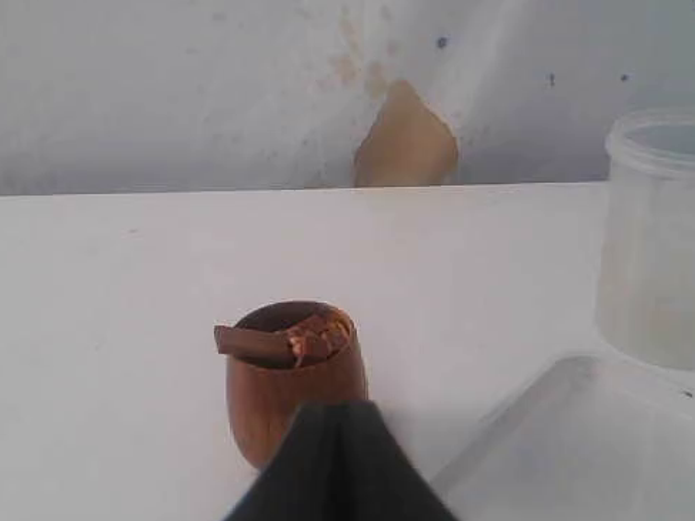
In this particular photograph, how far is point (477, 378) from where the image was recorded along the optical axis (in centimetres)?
44.6

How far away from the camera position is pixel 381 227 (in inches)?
25.73

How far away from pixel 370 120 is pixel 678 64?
0.31 metres

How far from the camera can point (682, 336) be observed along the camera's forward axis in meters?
0.44

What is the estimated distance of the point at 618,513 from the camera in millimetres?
348

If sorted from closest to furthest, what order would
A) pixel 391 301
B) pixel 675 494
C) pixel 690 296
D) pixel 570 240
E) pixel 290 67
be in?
1. pixel 675 494
2. pixel 690 296
3. pixel 391 301
4. pixel 570 240
5. pixel 290 67

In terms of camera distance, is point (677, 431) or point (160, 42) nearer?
point (677, 431)

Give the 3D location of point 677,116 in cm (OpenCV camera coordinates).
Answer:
(21.7, -9.5, 47.3)

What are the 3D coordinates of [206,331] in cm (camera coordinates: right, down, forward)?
(-10.2, 5.2, 50.4)

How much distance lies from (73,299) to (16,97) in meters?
0.29

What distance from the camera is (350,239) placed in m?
0.63

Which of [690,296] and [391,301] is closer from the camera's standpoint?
[690,296]

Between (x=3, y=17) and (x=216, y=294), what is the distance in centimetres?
37.4

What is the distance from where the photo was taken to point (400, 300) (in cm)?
53.4

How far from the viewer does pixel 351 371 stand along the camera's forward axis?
0.37m

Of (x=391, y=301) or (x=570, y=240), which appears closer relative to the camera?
(x=391, y=301)

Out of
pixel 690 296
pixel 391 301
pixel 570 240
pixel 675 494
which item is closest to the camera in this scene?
pixel 675 494

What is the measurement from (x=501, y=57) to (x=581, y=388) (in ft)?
1.31

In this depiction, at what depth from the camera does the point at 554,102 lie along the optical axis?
74.0cm

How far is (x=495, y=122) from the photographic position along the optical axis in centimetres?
75.0

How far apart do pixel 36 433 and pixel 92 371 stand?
0.198 ft

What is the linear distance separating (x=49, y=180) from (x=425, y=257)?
440 mm

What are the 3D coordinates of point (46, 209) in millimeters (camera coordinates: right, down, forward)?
(-311, -53, 719)
